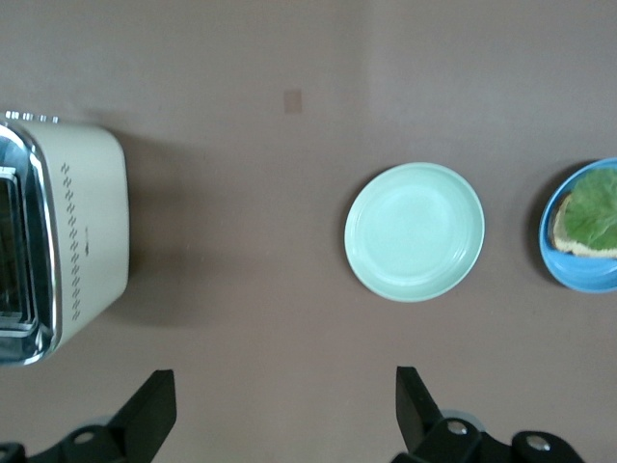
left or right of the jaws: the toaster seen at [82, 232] Left
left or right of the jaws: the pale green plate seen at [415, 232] Right
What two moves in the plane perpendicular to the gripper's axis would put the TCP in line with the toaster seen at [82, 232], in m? Left 0.233 m and up 0.045 m
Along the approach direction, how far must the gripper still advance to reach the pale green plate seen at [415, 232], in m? About 0.379 m
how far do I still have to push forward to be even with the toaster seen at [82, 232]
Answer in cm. About 23.3 cm
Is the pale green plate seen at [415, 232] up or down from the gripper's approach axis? Up
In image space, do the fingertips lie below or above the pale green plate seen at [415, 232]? Below
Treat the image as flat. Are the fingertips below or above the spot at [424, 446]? Above
